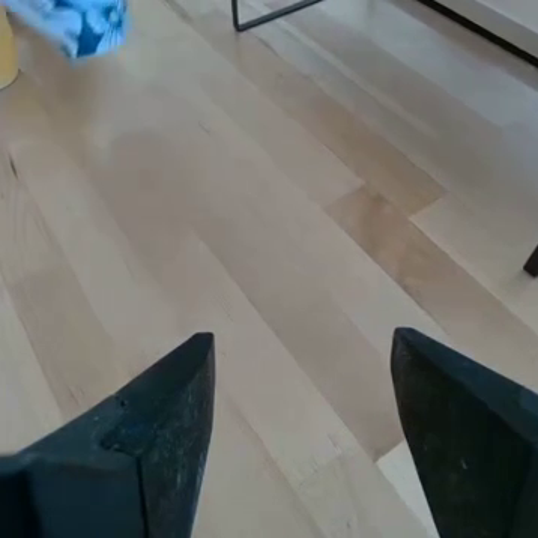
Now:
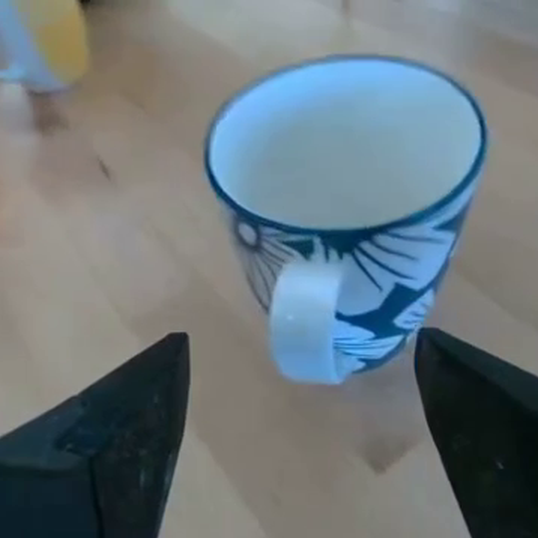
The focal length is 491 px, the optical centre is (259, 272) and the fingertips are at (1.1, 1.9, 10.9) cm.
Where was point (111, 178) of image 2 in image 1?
[17, 173]
